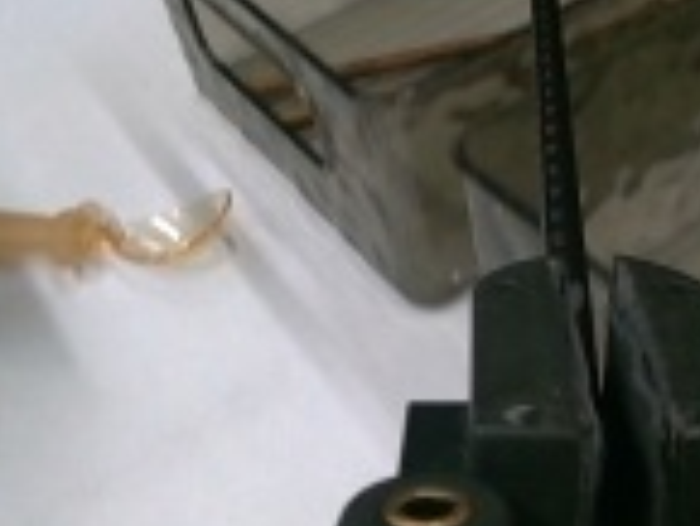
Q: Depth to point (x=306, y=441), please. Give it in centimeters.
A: Approximately 27.7 cm.
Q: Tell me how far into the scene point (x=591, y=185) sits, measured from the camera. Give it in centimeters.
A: 28.1 cm or so.
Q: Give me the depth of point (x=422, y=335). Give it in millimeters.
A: 293 mm.
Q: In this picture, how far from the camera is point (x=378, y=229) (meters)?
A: Roughly 0.290 m from the viewpoint.
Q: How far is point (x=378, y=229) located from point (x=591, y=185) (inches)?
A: That's roughly 2.3 in.
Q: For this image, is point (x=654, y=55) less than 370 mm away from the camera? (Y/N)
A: Y
